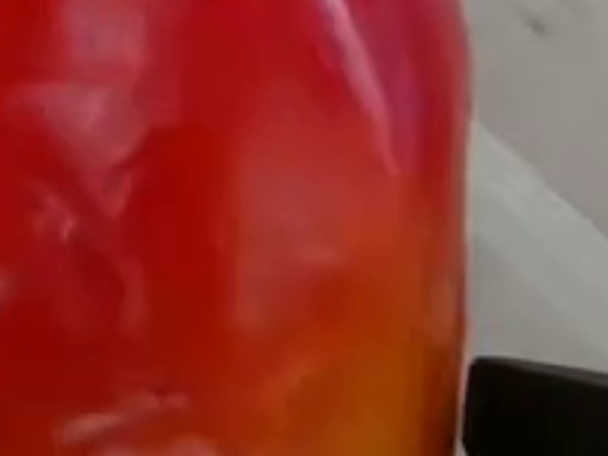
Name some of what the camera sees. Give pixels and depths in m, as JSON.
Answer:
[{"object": "red-yellow mango", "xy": [180, 262], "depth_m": 0.087}]

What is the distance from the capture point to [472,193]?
14.6 centimetres

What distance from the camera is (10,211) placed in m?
0.09

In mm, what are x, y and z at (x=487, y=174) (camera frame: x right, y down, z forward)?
(24, -7, 146)

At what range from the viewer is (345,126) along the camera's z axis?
0.09 metres

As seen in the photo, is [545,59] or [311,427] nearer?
[311,427]

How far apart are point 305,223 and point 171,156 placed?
0.044ft

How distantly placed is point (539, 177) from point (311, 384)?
66 mm

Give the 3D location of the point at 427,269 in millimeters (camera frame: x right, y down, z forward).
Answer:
(11, 4, 100)

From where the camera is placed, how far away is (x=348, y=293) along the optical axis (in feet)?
0.31

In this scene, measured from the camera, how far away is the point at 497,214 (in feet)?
0.48

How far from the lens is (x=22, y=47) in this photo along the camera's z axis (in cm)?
8.6

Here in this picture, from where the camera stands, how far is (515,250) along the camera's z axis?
0.493 ft

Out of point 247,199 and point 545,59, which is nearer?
point 247,199

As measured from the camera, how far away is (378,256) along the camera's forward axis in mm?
95

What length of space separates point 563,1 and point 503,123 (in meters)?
0.02

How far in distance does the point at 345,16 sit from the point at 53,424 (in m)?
0.04
